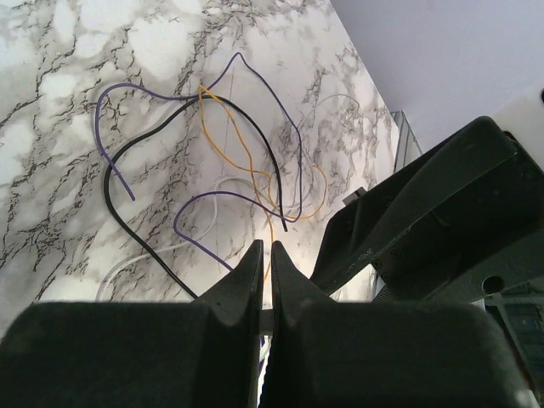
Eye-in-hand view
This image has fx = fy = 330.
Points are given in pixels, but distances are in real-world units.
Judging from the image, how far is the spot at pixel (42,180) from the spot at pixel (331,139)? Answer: 325 mm.
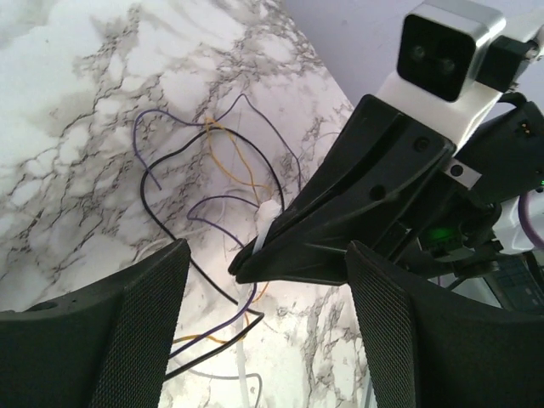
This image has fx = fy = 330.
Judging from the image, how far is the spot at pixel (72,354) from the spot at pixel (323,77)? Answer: 615 mm.
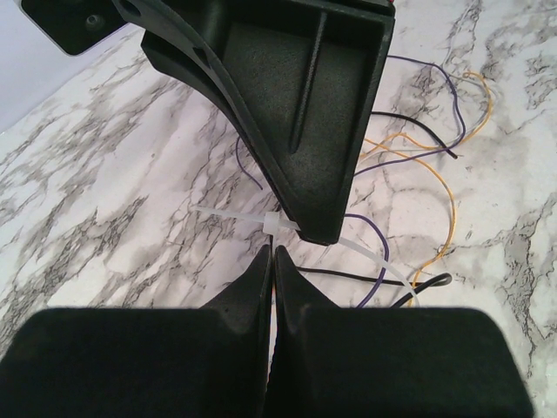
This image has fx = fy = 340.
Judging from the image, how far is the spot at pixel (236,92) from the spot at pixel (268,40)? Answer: 25 mm.
